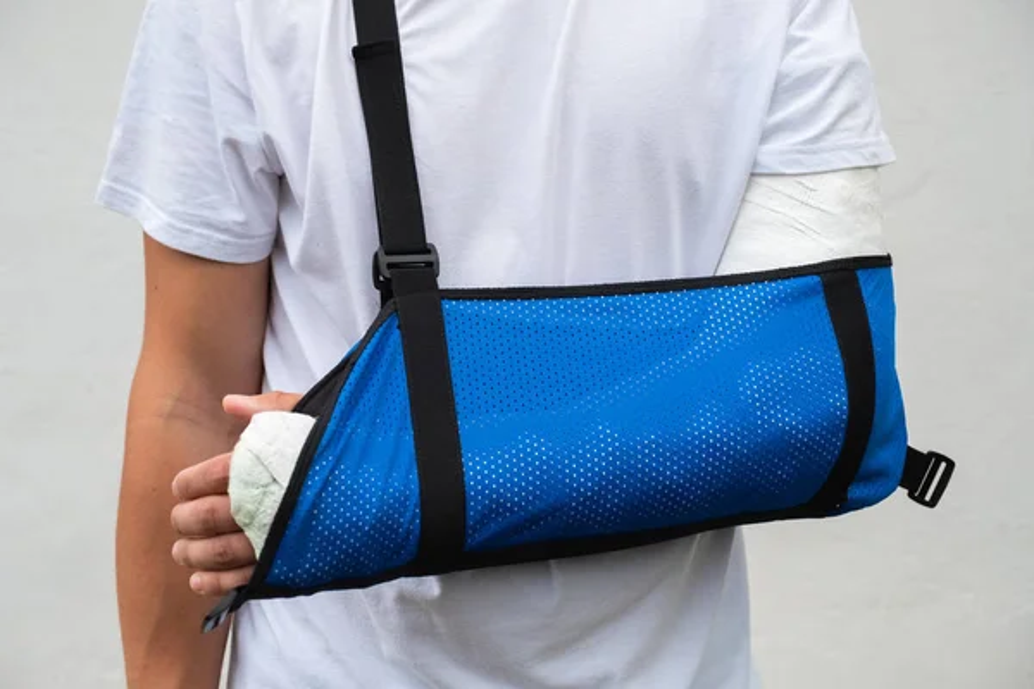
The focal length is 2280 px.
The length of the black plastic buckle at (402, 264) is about 0.04 metres.
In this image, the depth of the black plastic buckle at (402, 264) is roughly 1.40 metres.
